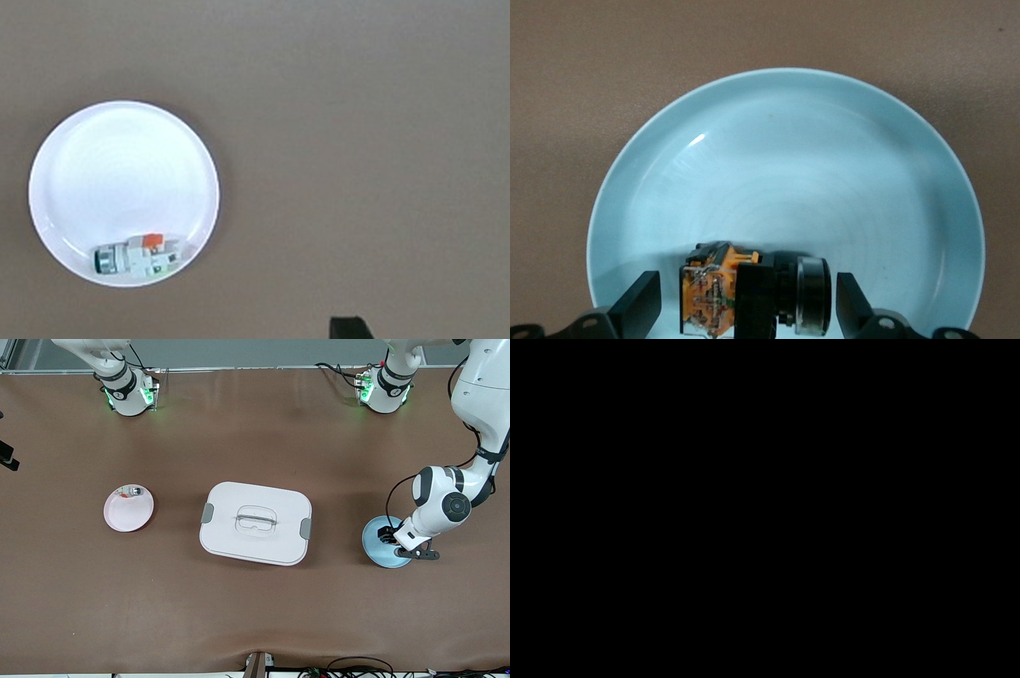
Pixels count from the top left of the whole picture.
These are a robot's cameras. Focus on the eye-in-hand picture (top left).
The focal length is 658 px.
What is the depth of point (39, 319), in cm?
66.7
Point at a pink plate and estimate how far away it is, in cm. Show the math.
Location: (126, 183)
Edge pixels: (29, 193), (219, 193)
Apparent size = 219 − 29 = 190 px
Physical size ≈ 18.3 cm
Depth = focal length × physical size / apparent size = 658 × 18.3 / 190 = 63.4 cm
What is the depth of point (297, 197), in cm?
64.8
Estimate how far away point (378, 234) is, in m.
0.65
